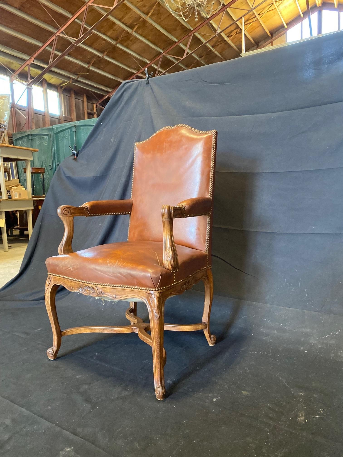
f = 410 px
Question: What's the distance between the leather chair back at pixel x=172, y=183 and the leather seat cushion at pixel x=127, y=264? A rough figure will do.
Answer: 2 feet.

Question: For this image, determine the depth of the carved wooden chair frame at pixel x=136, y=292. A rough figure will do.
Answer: 5 feet.

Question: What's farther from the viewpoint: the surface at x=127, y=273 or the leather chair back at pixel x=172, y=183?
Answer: The leather chair back at pixel x=172, y=183.

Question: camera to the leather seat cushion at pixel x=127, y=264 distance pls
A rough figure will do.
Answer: 5 feet.

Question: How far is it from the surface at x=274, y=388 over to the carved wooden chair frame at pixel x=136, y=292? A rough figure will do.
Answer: 2 feet.

